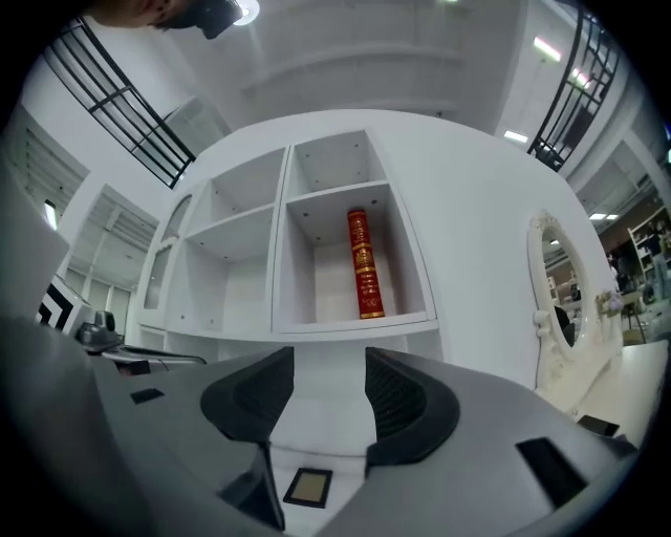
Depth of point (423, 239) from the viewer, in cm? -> 26.6 cm.
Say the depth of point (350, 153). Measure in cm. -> 51.5 cm.
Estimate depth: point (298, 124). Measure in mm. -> 1033 mm.
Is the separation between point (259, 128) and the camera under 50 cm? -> No.
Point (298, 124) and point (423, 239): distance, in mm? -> 1452 mm.
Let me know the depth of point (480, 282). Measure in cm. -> 41.5 cm.
